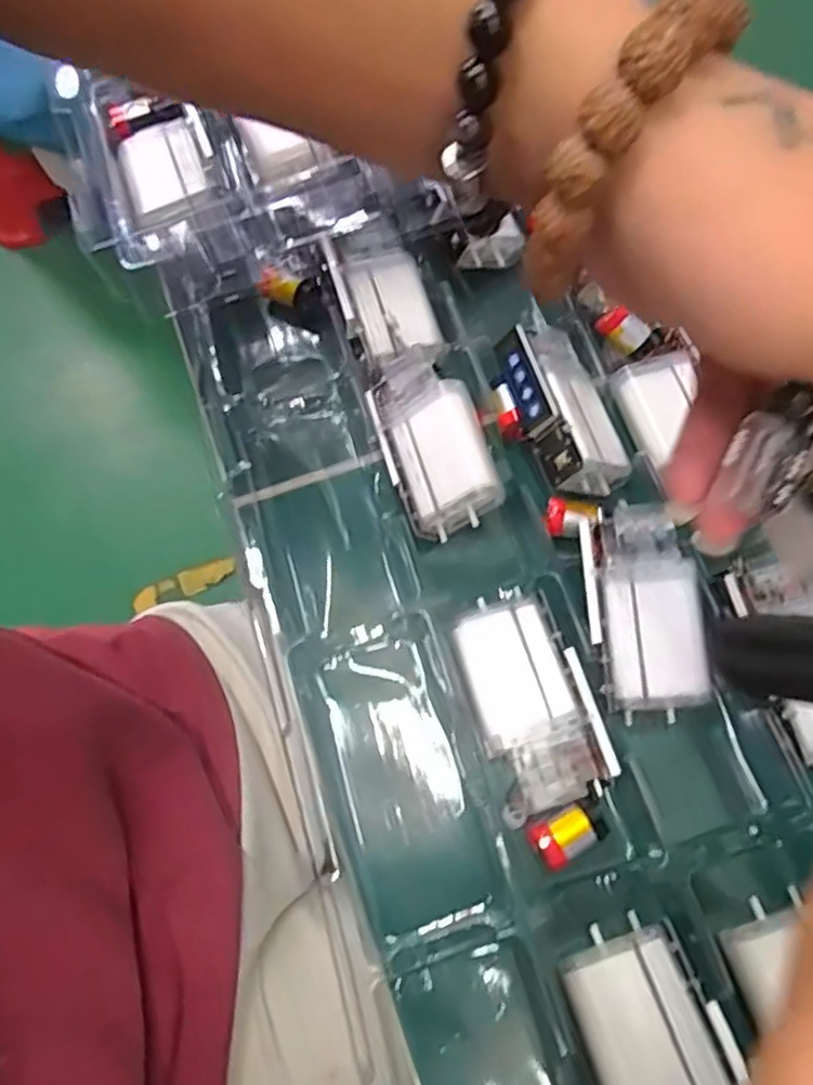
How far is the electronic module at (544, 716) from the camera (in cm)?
27.7
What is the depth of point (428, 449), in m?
0.307
